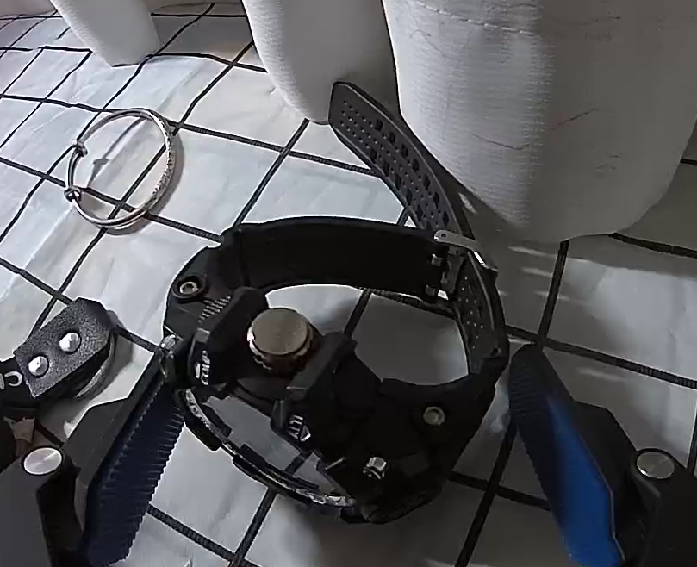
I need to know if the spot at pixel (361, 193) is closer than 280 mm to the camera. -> Yes
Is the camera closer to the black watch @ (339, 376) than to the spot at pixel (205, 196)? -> Yes
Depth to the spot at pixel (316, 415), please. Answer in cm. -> About 9.0 cm
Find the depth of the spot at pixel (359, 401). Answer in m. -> About 0.094 m
